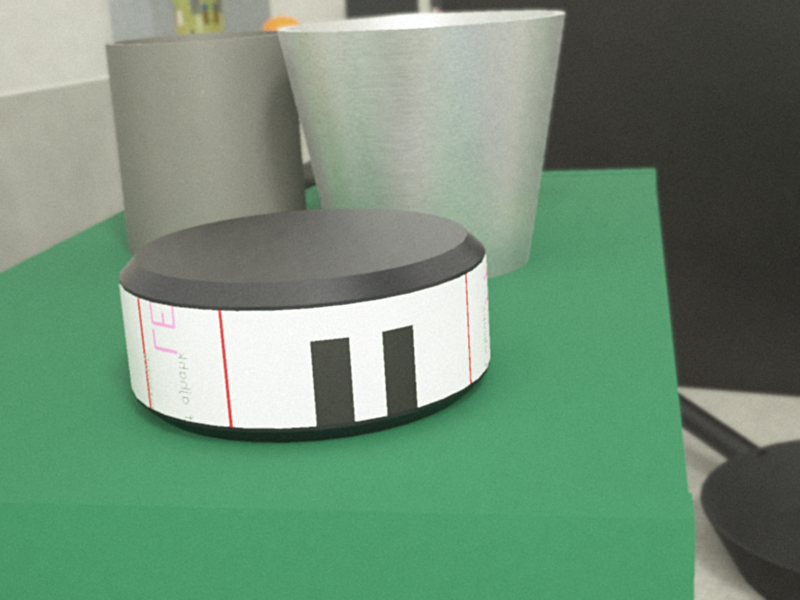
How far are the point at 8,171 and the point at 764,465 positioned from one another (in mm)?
678

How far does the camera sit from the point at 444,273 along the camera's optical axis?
0.263 m

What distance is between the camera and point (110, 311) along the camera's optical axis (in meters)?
0.373

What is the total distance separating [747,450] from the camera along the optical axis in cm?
91.0

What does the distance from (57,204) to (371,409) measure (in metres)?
0.947

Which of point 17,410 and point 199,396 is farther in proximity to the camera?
point 17,410

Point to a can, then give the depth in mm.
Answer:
[306,323], 249 mm

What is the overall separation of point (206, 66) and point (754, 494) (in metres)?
0.617

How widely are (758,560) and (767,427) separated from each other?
333 mm

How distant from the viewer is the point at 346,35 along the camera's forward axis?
0.354 m

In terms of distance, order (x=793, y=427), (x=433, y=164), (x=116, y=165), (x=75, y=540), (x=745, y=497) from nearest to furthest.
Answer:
(x=75, y=540) < (x=433, y=164) < (x=745, y=497) < (x=793, y=427) < (x=116, y=165)

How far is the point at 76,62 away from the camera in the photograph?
12.625 feet

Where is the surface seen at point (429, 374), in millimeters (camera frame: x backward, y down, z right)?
(-263, 16, 6)

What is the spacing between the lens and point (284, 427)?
25.5 centimetres

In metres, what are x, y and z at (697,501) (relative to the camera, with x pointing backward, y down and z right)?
(-0.932, 0.152, 0.225)

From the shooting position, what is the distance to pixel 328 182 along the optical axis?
15.15 inches

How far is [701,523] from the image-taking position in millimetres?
896

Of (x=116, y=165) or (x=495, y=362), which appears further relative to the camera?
(x=116, y=165)
